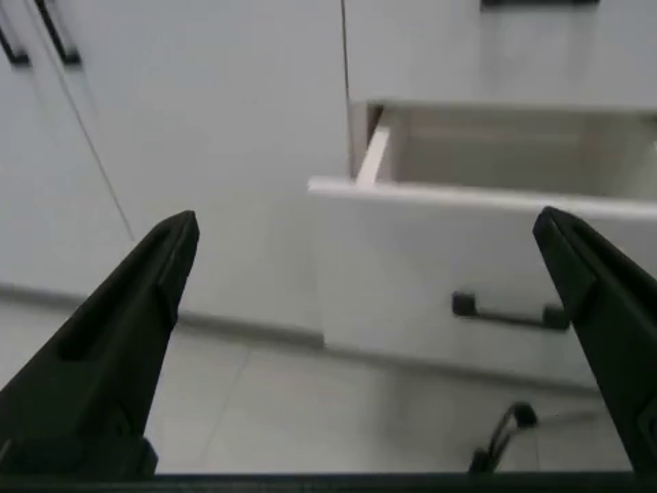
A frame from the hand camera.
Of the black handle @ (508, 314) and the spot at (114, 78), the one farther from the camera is the spot at (114, 78).
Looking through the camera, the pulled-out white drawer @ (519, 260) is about 37.8 cm away.
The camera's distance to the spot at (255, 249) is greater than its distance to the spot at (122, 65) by 14.0 cm.
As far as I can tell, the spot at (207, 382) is 84.5 cm from the camera.
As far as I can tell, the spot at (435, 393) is 79.9 cm from the camera.
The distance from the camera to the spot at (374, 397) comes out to 80.0 cm.
